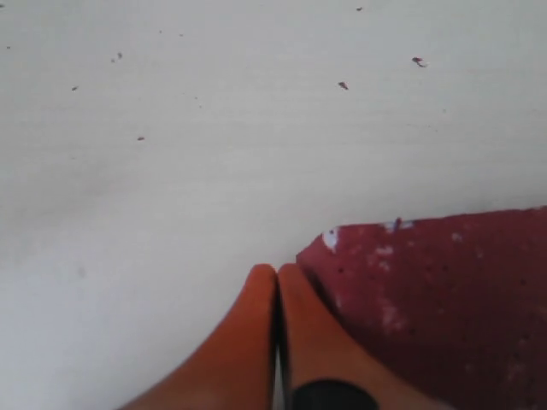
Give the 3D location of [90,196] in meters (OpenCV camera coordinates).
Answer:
(-0.063, 0.003, 0.146)

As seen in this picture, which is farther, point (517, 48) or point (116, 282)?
point (517, 48)

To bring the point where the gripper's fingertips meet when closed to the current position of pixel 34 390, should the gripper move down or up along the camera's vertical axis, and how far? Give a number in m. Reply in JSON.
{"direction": "down", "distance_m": 0.029}

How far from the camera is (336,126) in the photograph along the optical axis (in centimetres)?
16.3

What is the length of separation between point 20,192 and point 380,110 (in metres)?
0.134

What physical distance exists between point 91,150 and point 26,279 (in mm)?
47

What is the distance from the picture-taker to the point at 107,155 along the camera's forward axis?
0.494 feet

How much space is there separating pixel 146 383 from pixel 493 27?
19.4 cm

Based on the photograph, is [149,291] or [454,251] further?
[149,291]

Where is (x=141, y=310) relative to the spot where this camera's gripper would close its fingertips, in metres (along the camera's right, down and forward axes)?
(-0.044, 0.008, 0.017)

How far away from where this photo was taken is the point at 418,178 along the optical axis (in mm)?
161

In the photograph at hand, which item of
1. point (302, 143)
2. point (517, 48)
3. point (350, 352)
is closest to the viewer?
point (350, 352)

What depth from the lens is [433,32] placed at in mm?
181

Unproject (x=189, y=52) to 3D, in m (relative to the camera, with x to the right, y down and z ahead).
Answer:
(-0.033, -0.053, 0.166)

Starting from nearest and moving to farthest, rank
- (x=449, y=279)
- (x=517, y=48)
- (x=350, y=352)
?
(x=350, y=352), (x=449, y=279), (x=517, y=48)

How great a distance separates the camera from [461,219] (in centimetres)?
10.4

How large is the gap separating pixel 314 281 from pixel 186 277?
4.9cm

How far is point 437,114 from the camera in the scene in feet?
0.557

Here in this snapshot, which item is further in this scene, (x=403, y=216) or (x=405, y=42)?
(x=405, y=42)

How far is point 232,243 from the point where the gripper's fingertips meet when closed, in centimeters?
3.3

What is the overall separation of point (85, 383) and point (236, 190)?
76 millimetres

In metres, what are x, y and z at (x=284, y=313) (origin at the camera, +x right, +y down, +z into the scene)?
(0.003, 0.027, 0.090)

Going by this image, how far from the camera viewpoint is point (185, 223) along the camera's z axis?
0.146 metres

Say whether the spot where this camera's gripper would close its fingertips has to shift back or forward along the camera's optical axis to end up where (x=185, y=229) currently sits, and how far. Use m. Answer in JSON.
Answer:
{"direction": "forward", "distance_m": 0.026}

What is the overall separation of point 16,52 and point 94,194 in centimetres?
6.4

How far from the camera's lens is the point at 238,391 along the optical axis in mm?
62

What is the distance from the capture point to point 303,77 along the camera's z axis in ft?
0.551
